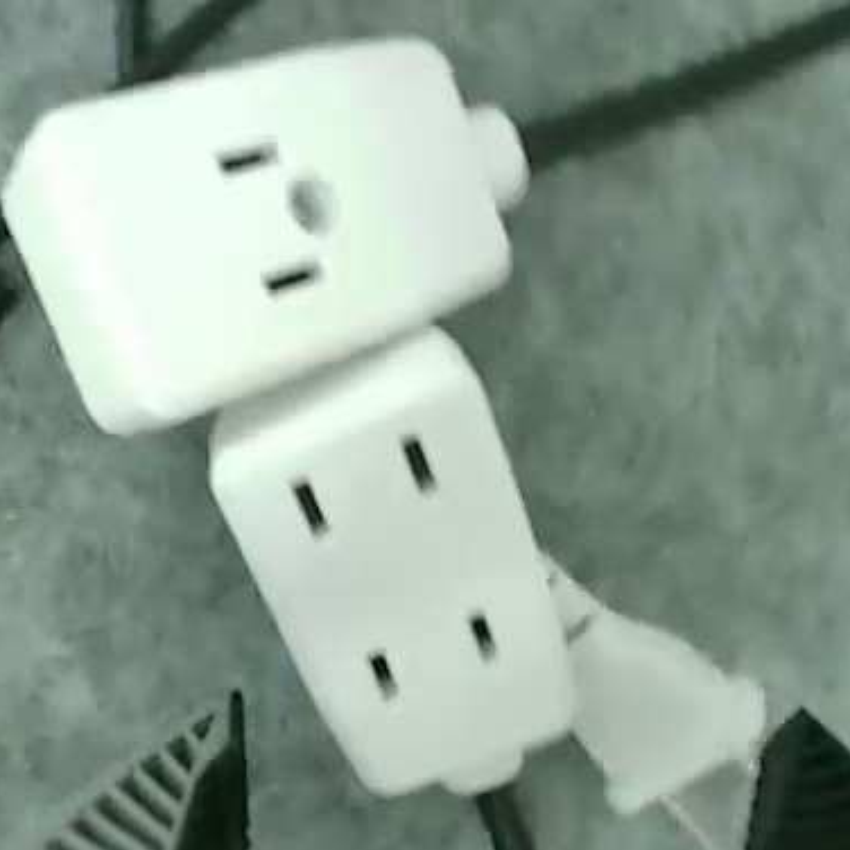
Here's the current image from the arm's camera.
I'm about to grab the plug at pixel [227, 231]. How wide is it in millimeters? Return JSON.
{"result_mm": 31}

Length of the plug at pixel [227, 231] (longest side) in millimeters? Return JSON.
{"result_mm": 59}

